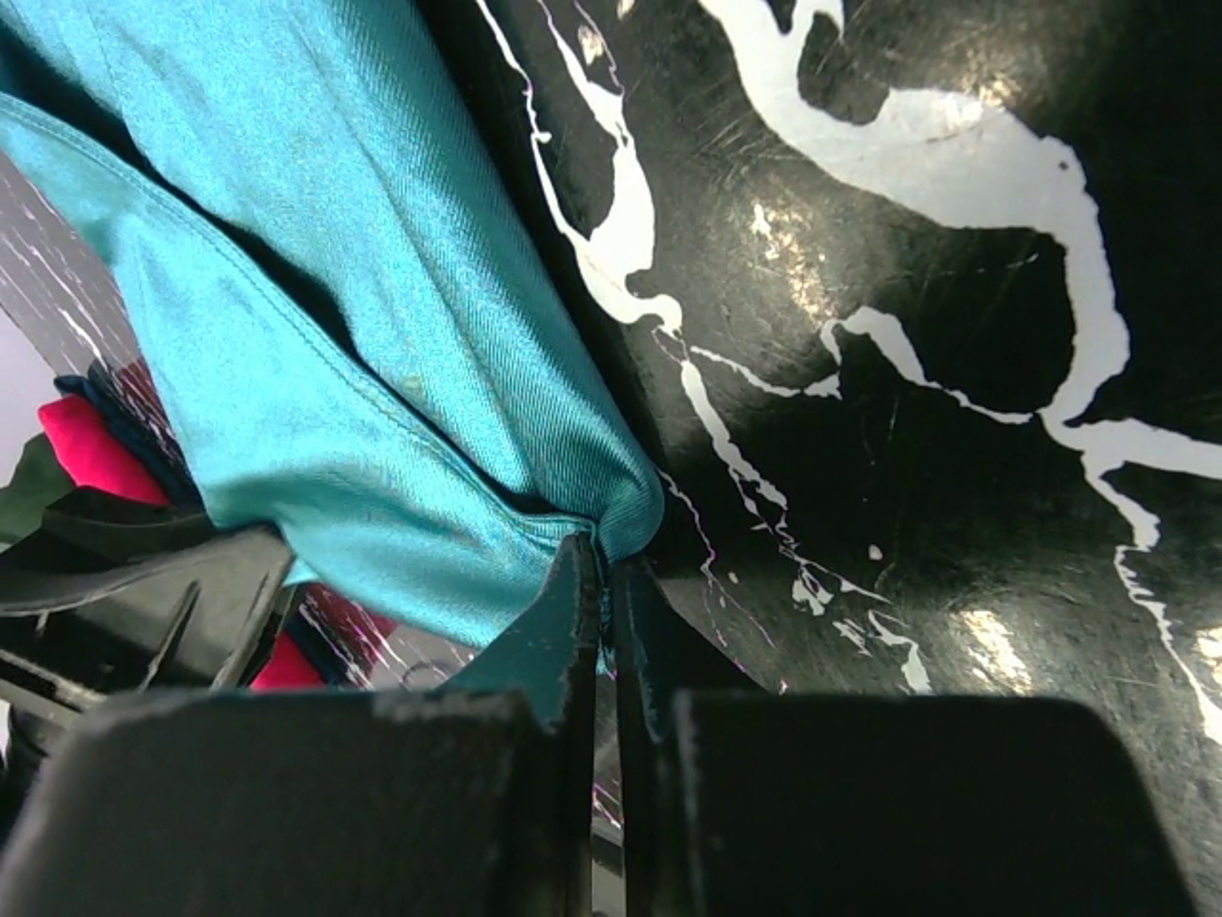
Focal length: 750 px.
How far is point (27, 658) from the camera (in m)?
0.24
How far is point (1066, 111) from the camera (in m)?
0.06
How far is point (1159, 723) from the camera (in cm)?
8.9
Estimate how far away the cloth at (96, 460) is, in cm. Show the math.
Actual span ≈ 3.7 cm
Opposite edges: (73, 480), (117, 443)
Span in pixels = √((117 - 73)² + (480 - 443)²) = 57 px
Distance from the camera = focal length × actual span / span in pixels = 750 × 3.7 / 57 = 48.7 cm
